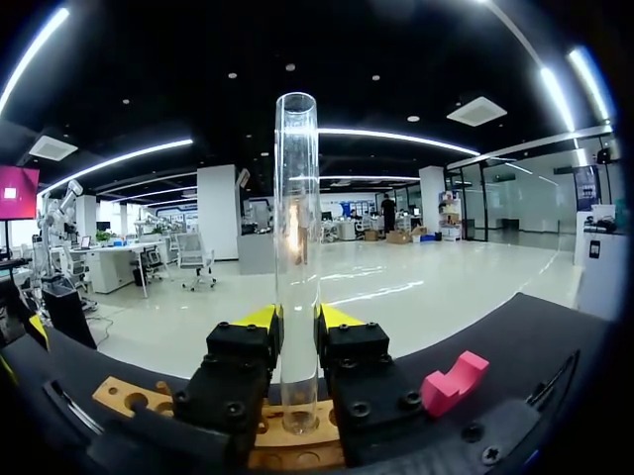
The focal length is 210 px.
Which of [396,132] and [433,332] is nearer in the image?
[433,332]

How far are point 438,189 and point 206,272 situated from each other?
6376 millimetres

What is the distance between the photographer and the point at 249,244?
3.662 metres

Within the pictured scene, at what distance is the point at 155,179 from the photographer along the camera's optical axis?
4534 millimetres

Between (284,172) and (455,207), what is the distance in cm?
649.2

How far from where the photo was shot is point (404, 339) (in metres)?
1.384

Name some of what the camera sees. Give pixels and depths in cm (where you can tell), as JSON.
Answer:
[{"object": "wooden rack", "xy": [149, 402]}, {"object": "test tube", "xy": [296, 228], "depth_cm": 9.4}]

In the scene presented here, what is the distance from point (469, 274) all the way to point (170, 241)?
5.823m

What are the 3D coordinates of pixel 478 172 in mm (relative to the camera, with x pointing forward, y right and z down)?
(4235, 4943, -1647)

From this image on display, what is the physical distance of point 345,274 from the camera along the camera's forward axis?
3.261m

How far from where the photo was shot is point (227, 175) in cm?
473.1

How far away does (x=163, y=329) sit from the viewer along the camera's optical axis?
1529 millimetres

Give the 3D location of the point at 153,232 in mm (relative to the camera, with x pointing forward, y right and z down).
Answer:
(3858, -3439, 33)

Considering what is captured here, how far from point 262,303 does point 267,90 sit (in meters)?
2.919

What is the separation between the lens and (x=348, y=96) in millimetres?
2756

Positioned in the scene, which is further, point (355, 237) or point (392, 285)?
point (355, 237)

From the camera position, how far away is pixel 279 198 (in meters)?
0.095

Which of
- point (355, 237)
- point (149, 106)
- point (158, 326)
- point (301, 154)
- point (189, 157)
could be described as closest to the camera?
point (301, 154)
